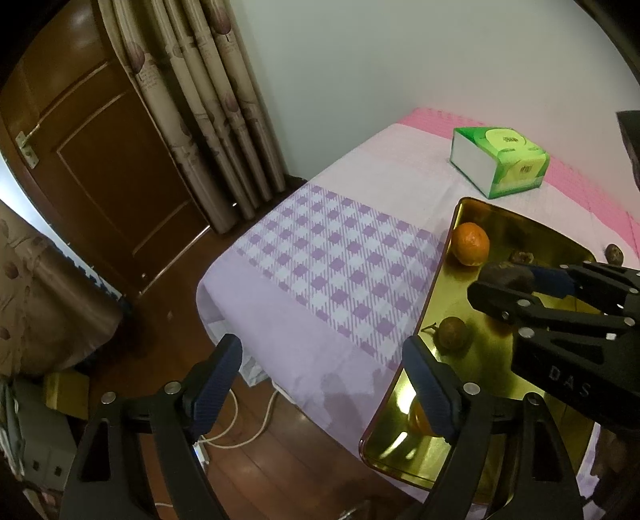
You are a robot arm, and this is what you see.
What is the depth value of the green tissue box, in centimeters? Roughly is fine. Return JSON.
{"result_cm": 21}
How far off is the purple checked cloth at (340, 256) from whoever took this picture, in centimeters? Roughly is fine. Return JSON.
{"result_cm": 25}
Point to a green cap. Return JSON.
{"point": null}
